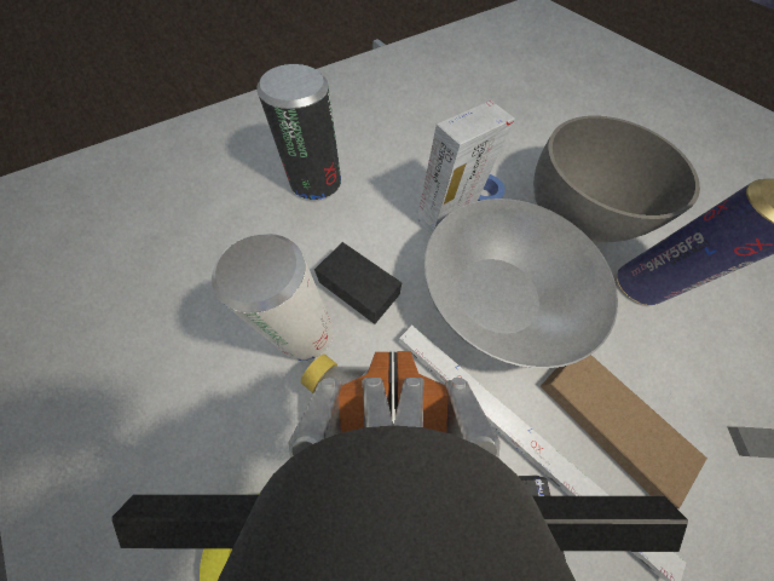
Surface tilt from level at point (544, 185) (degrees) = 82
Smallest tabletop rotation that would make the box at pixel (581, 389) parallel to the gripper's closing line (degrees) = 50
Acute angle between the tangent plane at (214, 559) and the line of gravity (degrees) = 90
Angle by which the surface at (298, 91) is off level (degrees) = 0
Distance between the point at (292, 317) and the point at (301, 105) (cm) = 19.8
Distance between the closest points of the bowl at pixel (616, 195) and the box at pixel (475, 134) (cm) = 5.8
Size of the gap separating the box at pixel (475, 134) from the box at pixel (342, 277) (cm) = 8.8
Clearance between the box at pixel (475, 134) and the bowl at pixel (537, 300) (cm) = 1.4
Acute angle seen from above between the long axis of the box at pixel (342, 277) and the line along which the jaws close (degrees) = 38
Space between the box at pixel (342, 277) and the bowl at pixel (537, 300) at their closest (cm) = 2.6
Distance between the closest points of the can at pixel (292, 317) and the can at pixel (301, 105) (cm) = 14.7
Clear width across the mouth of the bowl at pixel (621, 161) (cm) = 14.3
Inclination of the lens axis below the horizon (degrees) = 64
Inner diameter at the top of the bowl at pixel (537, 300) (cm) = 17.2
